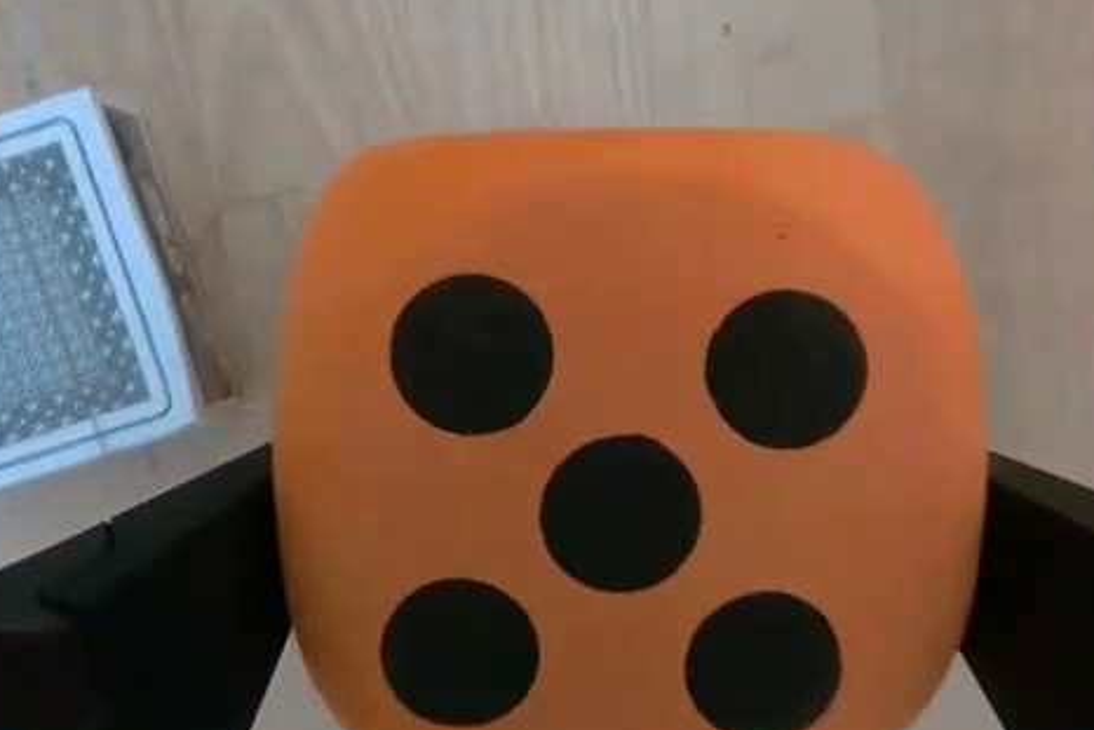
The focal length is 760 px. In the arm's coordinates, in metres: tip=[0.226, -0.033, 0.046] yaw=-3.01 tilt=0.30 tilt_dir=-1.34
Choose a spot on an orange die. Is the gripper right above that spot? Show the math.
Orange die: at (630, 465)
Going straight down, the gripper lands at: (604, 457)
Gap right in the picture: about 0.001 m
Gap up in the picture: about 0.006 m
Picture right, in the arm's axes = (cos(yaw), sin(yaw)) = (cos(-3.01), sin(-3.01)) = (-0.991, -0.131)
Picture up, in the arm's axes = (-sin(yaw), cos(yaw)) = (0.131, -0.991)
Move = gap right * picture right + gap up * picture up = 0.001 * (-0.991, -0.131) + 0.006 * (0.131, -0.991) = (0.000, -0.006) m
Target = tip + move = (0.226, -0.033) + (0.000, -0.006) = (0.226, -0.039) m
Distance to move = sqrt(0.000^2 + (-0.006)^2) = 0.006 m
Lined up (within 0.02 m)? 0.006 < 0.02, so yes
